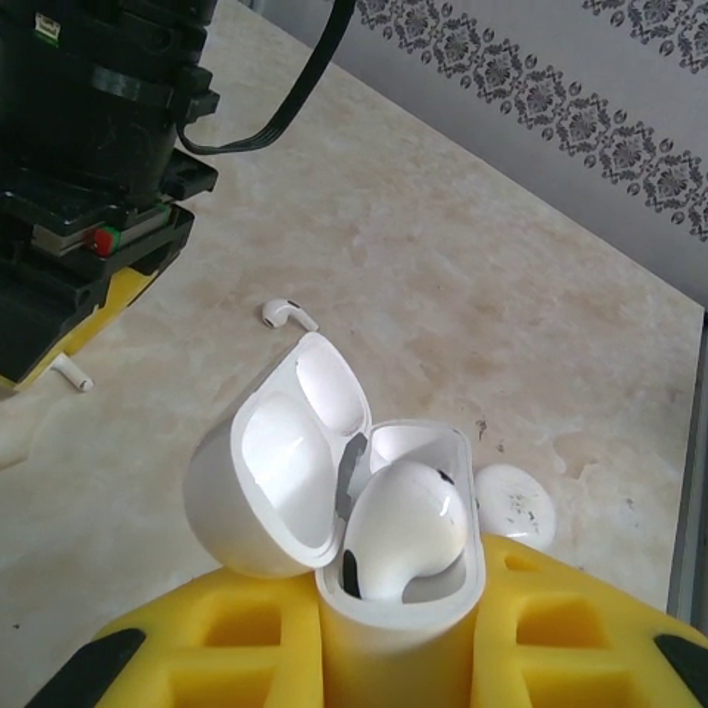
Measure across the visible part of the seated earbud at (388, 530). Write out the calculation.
Physical span ~ 1.5 cm
Edge pixels: (348, 520), (464, 549)
Span in pixels = sqrt((464 - 348)**2 + (549 - 520)**2) = 120 px
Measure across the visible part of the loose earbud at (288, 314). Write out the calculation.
Physical span ~ 2.6 cm
Edge pixels: (261, 312), (308, 316)
Span in pixels = sqrt((308 - 261)**2 + (316 - 312)**2) = 47 px
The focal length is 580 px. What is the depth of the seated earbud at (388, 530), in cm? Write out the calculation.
Depth = focal length * physical span / span in pixels = 580 * 1.5 / 120 = 7.2 cm
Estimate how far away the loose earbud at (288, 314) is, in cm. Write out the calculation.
Depth = focal length * physical span / span in pixels = 580 * 2.6 / 47 = 32.1 cm
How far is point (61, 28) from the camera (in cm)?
15.6
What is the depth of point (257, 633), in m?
0.07
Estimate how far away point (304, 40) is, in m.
0.77
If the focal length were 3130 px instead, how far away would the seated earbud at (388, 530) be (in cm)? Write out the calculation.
Depth = focal length * physical span / span in pixels = 3130 * 1.5 / 120 = 39.1 cm
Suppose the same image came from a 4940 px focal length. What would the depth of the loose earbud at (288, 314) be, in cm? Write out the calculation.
Depth = focal length * physical span / span in pixels = 4940 * 2.6 / 47 = 273.3 cm
